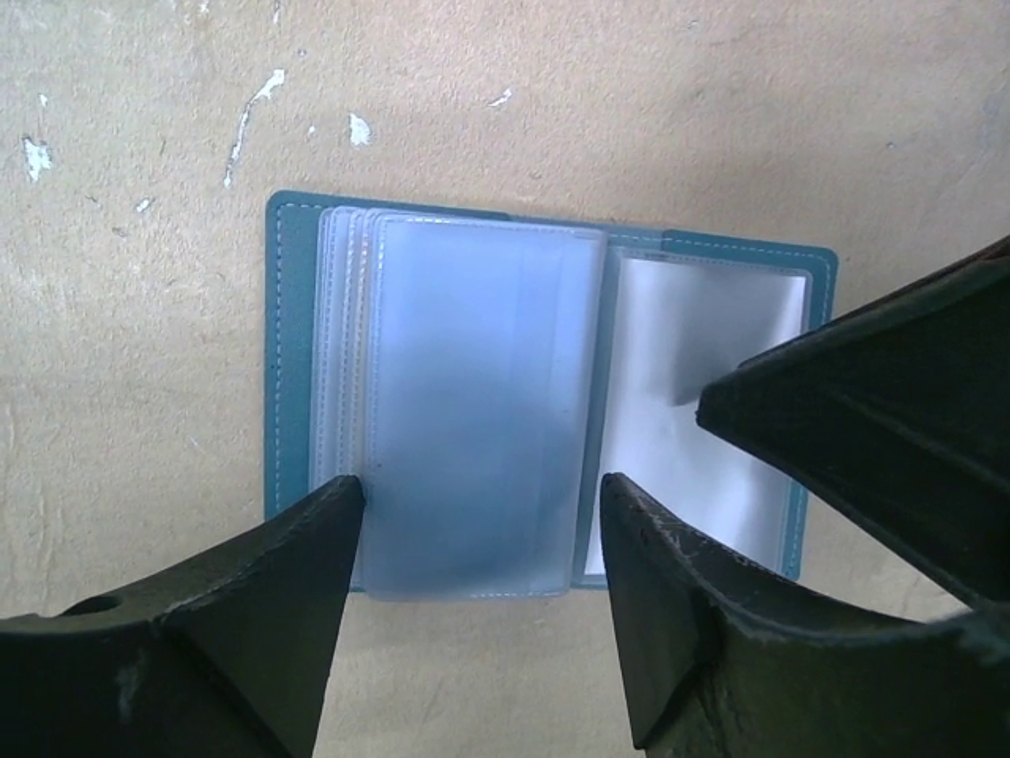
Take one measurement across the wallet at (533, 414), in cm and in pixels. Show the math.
Real size ≈ 9.9 cm
Endpoints: (515, 596), (553, 220)
Size in the image = sqrt((553 - 515)^2 + (596 - 220)^2) = 378 px
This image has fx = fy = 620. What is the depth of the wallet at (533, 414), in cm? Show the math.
Depth = focal length * real size / size in the image = 620 * 9.9 / 378 = 16.2 cm
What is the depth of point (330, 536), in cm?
11.8
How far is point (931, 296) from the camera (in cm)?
11.2
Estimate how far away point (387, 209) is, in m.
0.152
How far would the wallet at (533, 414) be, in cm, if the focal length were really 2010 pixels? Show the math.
Depth = focal length * real size / size in the image = 2010 * 9.9 / 378 = 52.6 cm
